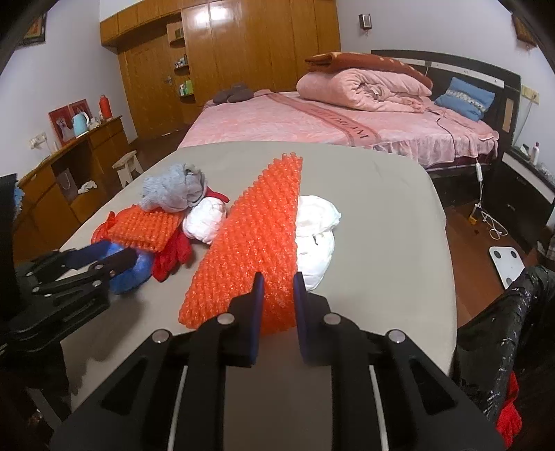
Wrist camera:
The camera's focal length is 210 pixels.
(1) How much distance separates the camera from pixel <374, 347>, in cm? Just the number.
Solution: 6.4
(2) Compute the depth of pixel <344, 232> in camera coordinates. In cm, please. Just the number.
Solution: 20.6
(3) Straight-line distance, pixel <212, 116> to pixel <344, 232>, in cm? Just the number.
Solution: 116.7
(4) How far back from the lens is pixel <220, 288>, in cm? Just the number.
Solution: 12.7
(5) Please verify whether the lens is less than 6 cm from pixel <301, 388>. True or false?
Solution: false
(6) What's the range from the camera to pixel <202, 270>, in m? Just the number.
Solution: 0.140
